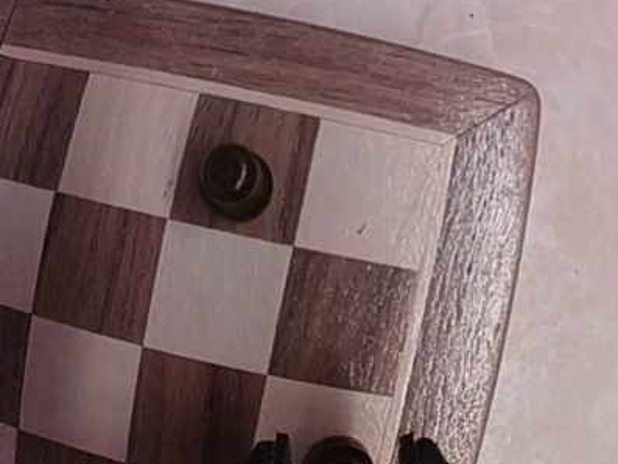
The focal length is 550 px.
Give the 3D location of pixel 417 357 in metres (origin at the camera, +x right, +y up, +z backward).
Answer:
(0.025, -0.030, -0.126)

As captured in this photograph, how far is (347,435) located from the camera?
12.5 centimetres

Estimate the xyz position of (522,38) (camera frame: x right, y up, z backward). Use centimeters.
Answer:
(6.7, 6.0, -15.6)

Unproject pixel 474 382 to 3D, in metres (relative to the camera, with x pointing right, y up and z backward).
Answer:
(0.039, -0.037, -0.126)

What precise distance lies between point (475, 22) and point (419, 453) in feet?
0.419

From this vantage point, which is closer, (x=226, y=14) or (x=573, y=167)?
(x=226, y=14)

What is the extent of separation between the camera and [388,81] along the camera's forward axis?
0.421 ft

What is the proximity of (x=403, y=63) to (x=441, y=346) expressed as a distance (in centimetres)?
6.9

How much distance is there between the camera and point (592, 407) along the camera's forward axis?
15.2 cm

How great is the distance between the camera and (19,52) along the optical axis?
126 millimetres

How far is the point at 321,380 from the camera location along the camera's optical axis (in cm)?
12.5

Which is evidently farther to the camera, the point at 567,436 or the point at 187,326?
the point at 567,436

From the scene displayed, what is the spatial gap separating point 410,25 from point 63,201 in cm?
11.0

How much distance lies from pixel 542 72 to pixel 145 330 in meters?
0.136

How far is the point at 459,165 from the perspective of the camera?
0.128 meters

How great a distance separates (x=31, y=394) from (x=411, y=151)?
111 mm

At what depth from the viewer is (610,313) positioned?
0.502 feet

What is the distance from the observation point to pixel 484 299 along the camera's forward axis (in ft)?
0.417

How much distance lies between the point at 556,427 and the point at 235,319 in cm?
10.4

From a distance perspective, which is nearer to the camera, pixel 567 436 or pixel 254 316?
pixel 254 316

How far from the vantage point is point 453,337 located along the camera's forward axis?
0.415ft
